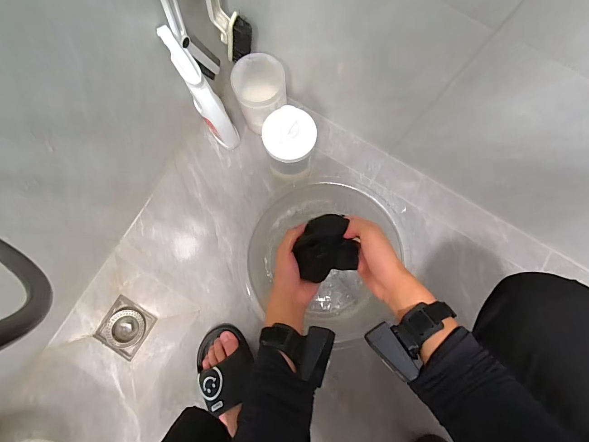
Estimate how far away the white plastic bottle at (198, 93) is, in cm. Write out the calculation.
Edge pixels: (158, 27), (236, 147)
Physical size ≈ 26.5 cm
Size in pixels = √((236 - 158)² + (147 - 27)²) = 143 px
Focal length ≈ 300 px
Distance from the camera = focal length · physical size / size in pixels = 300 · 26.5 / 143 = 55.6 cm
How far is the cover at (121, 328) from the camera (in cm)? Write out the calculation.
Edge pixels: (140, 306), (111, 349)
Physical size ≈ 10.9 cm
Size in pixels = √((140 - 111)² + (349 - 306)²) = 52 px
Distance from the camera = focal length · physical size / size in pixels = 300 · 10.9 / 52 = 62.9 cm
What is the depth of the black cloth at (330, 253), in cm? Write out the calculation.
Edge pixels: (297, 265), (359, 243)
Physical size ≈ 10.3 cm
Size in pixels = √((359 - 297)² + (265 - 243)²) = 66 px
Distance from the camera = focal length · physical size / size in pixels = 300 · 10.3 / 66 = 46.8 cm
